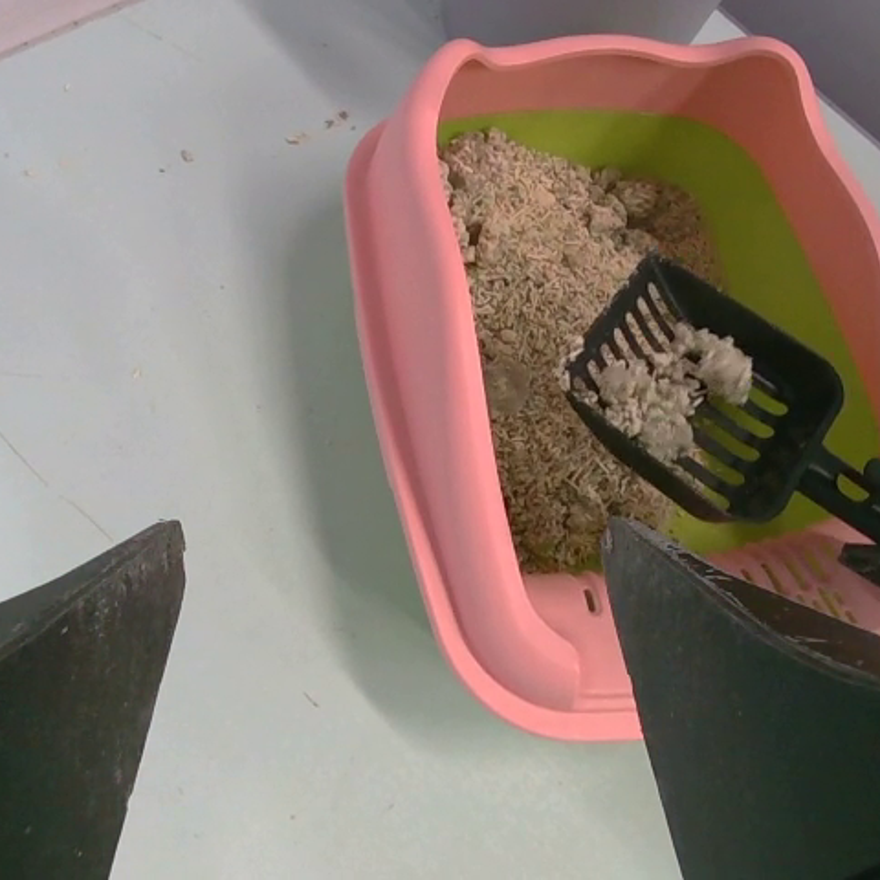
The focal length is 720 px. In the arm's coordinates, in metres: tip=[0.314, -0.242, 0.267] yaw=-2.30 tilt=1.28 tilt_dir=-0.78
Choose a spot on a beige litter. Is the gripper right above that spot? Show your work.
Beige litter: pixel (554, 233)
Where the gripper would land: (329, 660)
Gap right in the picture ≈ 0.130 m
Gap up in the picture ≈ 0.250 m
Picture right, in the arm's axes = (cos(yaw), sin(yaw)) = (cos(-2.30), sin(-2.30)) = (-0.666, -0.746)
Picture up, in the arm's axes = (-sin(yaw), cos(yaw)) = (0.746, -0.666)
Move = gap right * picture right + gap up * picture up = 0.130 * (-0.666, -0.746) + 0.250 * (0.746, -0.666) = (0.100, -0.263) m
New position = tip + move = (0.314, -0.242) + (0.100, -0.263) = (0.414, -0.505) m
Length of the move = sqrt(0.100^2 + (-0.263)^2) = 0.281 m
Lined up (within 0.02 m)? 0.281 >= 0.02, so no
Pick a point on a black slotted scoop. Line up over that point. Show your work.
Black slotted scoop: pixel (763, 448)
Where the gripper would land: (329, 660)
Gap right in the picture ≈ 0.192 m
Gap up in the picture ≈ 0.083 m
Picture right, in the arm's axes = (cos(yaw), sin(yaw)) = (cos(-2.30), sin(-2.30)) = (-0.666, -0.746)
Picture up, in the arm's axes = (-sin(yaw), cos(yaw)) = (0.746, -0.666)
Move = gap right * picture right + gap up * picture up = 0.192 * (-0.666, -0.746) + 0.083 * (0.746, -0.666) = (-0.066, -0.199) m
New position = tip + move = (0.314, -0.242) + (-0.066, -0.199) = (0.248, -0.441) m
Length of the move = sqrt((-0.066)^2 + (-0.199)^2) = 0.210 m
Already lined up (within 0.02 m)? 0.210 >= 0.02, so no
